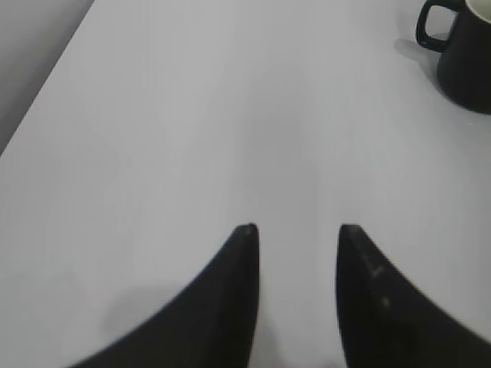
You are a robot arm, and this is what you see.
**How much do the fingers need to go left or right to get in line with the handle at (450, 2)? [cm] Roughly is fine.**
Should be 14 cm right.

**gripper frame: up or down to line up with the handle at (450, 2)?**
It's up in the gripper's frame.

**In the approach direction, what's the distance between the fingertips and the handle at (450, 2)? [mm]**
Around 296 mm to go.

